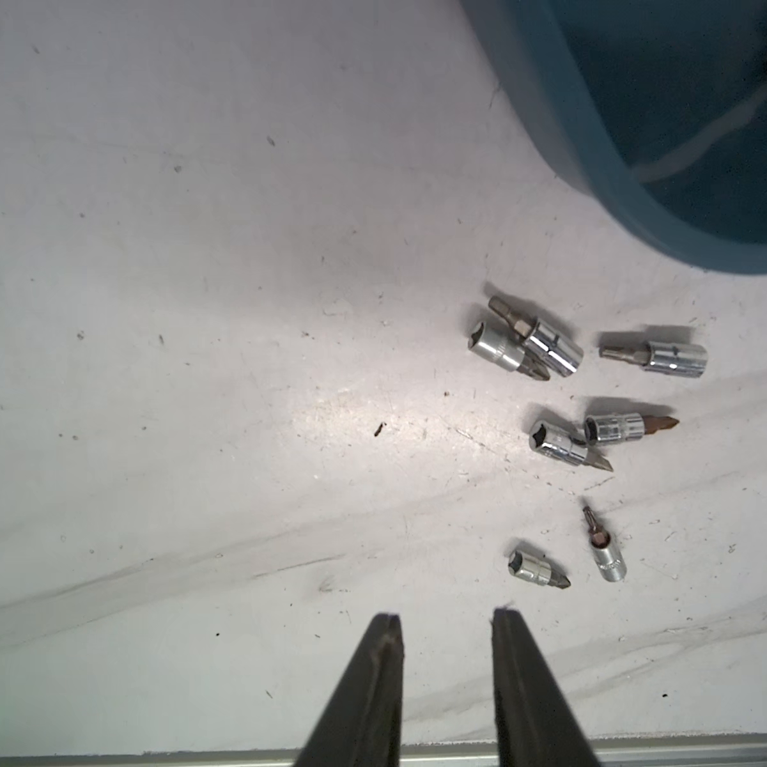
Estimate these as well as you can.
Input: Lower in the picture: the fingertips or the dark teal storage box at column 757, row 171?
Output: the fingertips
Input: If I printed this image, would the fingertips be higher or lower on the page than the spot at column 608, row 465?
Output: lower
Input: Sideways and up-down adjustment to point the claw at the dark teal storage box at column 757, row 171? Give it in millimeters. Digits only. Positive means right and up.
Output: [85, 83]
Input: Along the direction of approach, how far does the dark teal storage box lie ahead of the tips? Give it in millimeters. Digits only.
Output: 57
